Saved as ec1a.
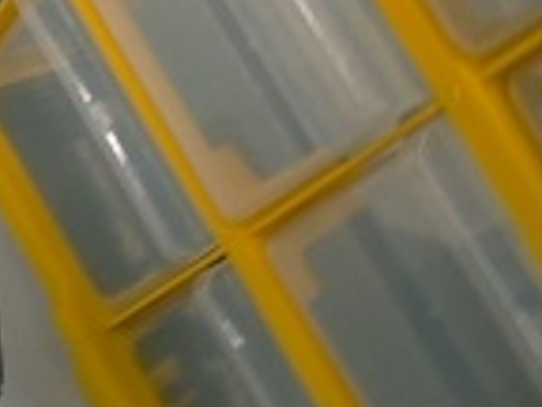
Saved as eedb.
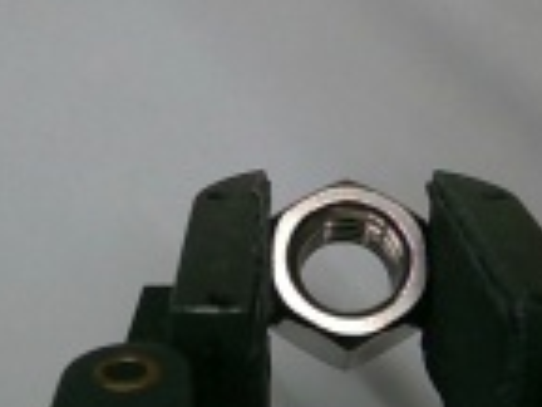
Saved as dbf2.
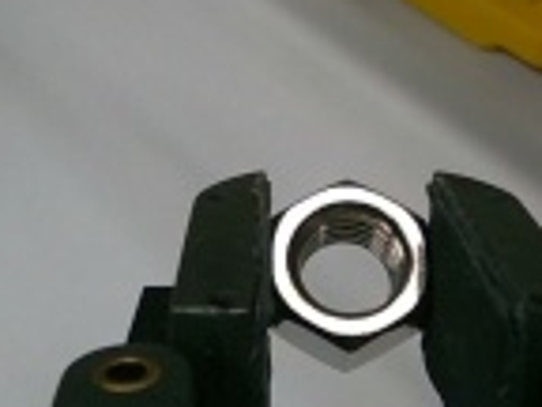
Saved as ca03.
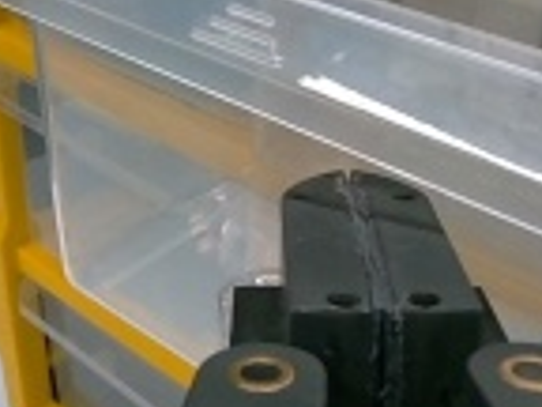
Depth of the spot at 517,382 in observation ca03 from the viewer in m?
The camera is 0.074 m from the spot at 517,382 in observation ca03.
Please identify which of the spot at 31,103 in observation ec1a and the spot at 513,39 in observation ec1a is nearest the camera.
The spot at 513,39 in observation ec1a is the nearer one.
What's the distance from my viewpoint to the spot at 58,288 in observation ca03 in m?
Approximately 0.319 m.
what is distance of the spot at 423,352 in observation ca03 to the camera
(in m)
Looks like 0.084 m.
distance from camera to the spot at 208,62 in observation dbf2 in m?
Estimated at 0.327 m.
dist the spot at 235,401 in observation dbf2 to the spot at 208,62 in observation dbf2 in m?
Best guess: 0.266 m.
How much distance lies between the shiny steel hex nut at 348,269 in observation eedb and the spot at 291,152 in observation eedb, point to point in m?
~0.031 m
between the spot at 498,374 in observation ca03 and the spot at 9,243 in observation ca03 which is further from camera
The spot at 9,243 in observation ca03 is more distant.
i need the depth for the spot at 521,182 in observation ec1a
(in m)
It's about 0.202 m away.
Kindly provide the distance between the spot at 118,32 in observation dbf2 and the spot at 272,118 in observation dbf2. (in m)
Somewhere around 0.084 m.
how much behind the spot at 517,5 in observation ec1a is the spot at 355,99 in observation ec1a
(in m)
0.034 m, approximately.
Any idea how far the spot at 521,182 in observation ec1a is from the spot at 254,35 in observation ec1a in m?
Roughly 0.089 m in a straight line.
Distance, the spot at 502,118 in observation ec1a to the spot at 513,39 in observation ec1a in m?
About 0.020 m.
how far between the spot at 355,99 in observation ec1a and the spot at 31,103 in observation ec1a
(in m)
approx 0.151 m
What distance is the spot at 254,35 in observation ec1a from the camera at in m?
Close to 0.241 m.
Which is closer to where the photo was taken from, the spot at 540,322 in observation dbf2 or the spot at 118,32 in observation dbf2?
Closer: the spot at 540,322 in observation dbf2
